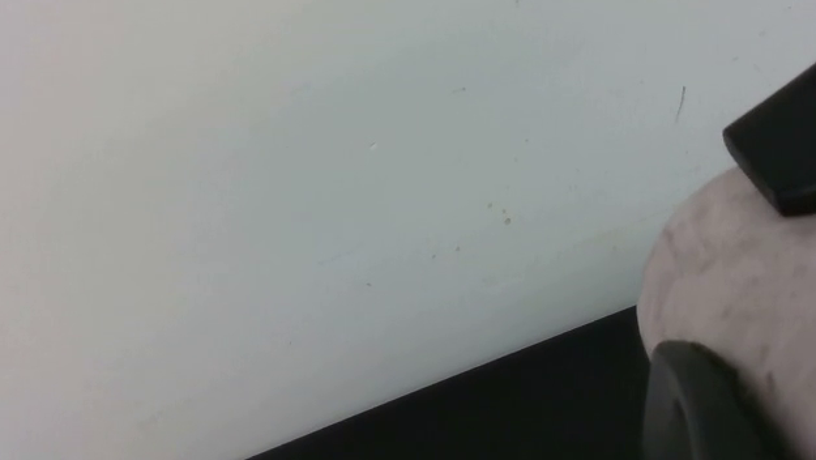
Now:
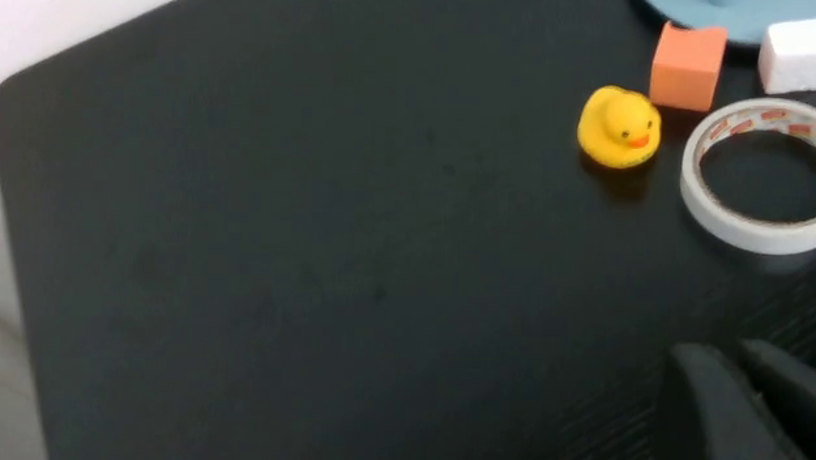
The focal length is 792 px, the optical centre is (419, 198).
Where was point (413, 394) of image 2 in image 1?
out of view
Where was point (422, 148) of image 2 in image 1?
out of view
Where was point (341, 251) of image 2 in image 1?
out of view
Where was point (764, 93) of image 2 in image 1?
out of view
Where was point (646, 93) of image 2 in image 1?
out of view
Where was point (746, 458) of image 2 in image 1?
on the gripper
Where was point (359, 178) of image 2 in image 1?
out of view
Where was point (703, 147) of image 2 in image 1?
out of view
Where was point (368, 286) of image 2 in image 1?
out of view
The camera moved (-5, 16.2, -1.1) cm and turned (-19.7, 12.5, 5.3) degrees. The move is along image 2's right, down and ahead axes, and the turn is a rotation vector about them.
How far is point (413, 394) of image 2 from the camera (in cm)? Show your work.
Same point in image 1: out of view, so can't triangulate
Estimated depth ≈ 40.5 cm
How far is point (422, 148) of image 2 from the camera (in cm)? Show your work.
Same point in image 1: out of view, so can't triangulate
Estimated depth ≈ 49.6 cm
